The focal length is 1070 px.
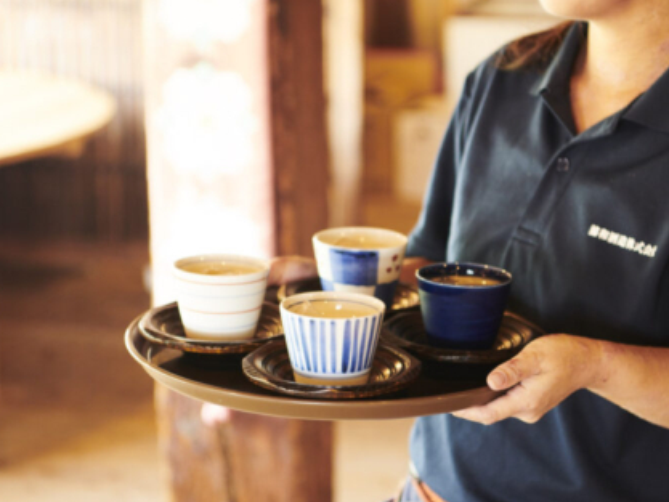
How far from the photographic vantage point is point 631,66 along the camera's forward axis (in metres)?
1.20

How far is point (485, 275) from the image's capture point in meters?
1.15

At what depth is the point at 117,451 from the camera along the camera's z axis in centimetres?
304

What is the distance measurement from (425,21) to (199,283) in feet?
18.8

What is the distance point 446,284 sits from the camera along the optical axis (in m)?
1.10

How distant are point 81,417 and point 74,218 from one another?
1.61 metres

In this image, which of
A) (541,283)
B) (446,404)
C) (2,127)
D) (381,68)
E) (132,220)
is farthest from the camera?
(381,68)

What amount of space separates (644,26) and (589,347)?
1.24 ft

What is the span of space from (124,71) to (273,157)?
2.46 m

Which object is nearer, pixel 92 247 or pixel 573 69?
pixel 573 69

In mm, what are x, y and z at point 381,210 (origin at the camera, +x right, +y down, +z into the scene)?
(230, -198, 5283)

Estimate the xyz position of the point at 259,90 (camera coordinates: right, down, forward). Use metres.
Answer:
(-0.13, -0.28, 1.85)

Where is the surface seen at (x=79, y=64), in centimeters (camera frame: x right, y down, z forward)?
(-100, -73, 419)

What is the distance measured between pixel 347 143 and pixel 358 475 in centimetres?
174

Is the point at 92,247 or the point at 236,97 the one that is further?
the point at 92,247

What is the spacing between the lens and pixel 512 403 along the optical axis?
1007 mm

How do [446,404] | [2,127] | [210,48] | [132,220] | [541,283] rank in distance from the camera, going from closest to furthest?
[446,404] < [541,283] < [210,48] < [2,127] < [132,220]

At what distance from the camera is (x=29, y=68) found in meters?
4.16

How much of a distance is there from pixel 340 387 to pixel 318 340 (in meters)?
0.06

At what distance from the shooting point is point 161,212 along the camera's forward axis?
6.34 feet

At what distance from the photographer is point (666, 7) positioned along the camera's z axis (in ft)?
3.80

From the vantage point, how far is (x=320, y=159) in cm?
203

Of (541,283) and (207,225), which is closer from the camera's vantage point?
(541,283)
